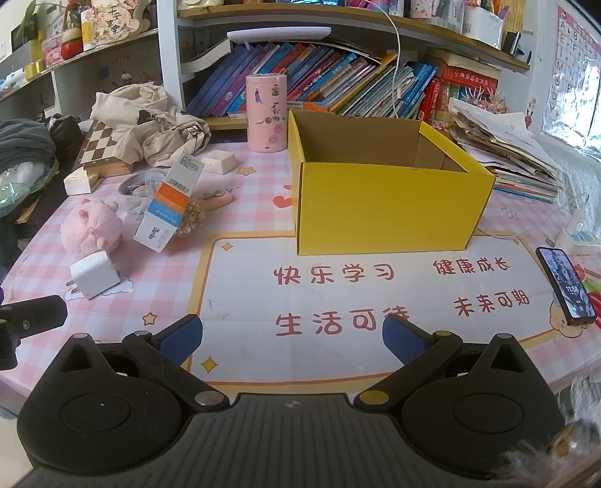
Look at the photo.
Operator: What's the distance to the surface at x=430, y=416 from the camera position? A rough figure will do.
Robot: 47 mm
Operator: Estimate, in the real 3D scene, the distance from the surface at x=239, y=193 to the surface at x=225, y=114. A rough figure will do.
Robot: 341 mm
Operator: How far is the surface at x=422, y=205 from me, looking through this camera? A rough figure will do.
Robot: 288 mm
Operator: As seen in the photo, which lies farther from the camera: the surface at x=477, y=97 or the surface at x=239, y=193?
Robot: The surface at x=477, y=97
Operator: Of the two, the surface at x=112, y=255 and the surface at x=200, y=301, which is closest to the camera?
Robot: The surface at x=200, y=301
